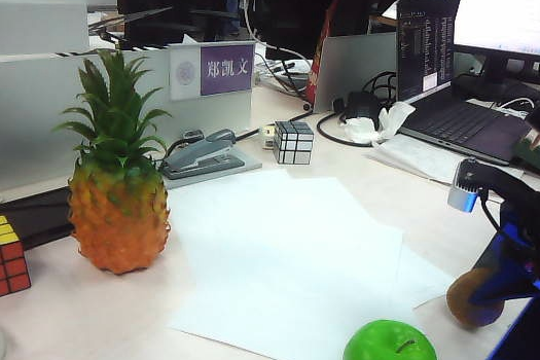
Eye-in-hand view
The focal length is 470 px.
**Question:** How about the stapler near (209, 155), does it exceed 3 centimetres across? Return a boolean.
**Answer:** True

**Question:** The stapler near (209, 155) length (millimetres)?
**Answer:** 114 millimetres

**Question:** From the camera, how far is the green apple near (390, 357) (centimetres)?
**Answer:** 37.1 centimetres

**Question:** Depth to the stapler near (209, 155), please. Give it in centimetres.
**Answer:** 74.2 centimetres

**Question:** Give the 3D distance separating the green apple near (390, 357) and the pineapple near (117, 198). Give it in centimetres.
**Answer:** 30.0 centimetres

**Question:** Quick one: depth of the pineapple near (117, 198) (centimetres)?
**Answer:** 46.2 centimetres

